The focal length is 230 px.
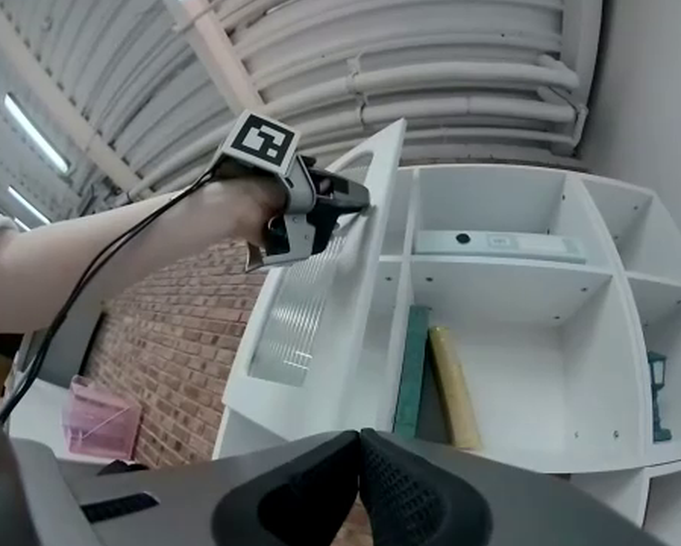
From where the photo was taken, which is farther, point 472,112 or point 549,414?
point 472,112

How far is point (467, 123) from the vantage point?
3.300ft

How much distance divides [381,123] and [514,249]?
3.520 feet

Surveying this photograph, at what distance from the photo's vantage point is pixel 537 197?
0.53m

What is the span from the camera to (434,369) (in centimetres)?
41.5

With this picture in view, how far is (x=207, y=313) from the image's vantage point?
3.536 feet

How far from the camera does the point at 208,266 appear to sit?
4.314 ft

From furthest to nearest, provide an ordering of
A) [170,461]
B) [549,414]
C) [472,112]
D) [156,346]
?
[156,346] > [472,112] > [170,461] > [549,414]

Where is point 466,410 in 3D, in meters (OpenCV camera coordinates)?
(0.215, 0.229, 0.312)

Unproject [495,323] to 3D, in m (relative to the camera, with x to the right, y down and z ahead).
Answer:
(0.406, 0.122, 0.515)

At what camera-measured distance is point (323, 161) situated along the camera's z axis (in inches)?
56.01

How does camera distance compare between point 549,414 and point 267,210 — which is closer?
point 267,210

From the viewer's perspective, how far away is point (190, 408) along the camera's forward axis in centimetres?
79.1

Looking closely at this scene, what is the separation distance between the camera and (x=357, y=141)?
1.25 metres

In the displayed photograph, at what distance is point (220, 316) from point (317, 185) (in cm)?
97.3

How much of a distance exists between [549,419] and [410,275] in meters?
0.48

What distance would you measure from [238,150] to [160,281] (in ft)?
5.86

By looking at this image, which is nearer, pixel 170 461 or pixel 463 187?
pixel 463 187

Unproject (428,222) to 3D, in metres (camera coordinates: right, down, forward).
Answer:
(0.284, -0.173, 0.724)

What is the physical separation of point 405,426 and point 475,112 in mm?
1301

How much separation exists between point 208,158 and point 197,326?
1301mm

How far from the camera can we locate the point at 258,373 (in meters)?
0.38

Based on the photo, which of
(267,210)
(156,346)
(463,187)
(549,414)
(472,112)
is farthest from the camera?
(156,346)
